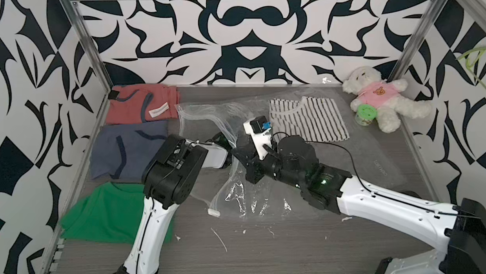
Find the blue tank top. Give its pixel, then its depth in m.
(120, 152), 0.998 m
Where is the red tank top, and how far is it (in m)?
(146, 103), 1.117 m
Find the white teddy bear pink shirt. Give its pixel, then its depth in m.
(388, 100), 1.077 m
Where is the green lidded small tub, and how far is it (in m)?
(365, 115), 1.076 m
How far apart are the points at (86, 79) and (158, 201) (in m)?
0.710
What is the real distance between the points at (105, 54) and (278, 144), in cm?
84.3
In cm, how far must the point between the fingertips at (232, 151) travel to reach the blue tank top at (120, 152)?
45.7
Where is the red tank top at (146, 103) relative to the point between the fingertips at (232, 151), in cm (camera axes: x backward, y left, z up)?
-36.8, 33.0, 13.7
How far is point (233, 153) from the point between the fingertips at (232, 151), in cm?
0.8
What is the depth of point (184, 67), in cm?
119.3
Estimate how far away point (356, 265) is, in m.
0.813
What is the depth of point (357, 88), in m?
1.152
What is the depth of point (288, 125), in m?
1.083
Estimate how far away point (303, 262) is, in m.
0.813
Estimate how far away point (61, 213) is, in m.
0.942
